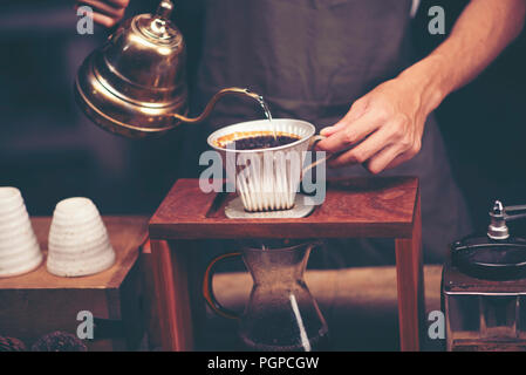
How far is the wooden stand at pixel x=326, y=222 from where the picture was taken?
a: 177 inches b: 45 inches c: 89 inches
b: 45 inches
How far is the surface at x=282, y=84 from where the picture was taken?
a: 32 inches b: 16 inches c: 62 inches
c: 62 inches
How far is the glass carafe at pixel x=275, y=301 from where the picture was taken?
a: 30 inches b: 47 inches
b: 47 inches
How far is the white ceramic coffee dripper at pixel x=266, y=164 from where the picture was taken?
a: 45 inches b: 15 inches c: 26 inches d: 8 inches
a: 45 inches
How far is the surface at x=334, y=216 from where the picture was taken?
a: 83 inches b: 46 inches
b: 46 inches
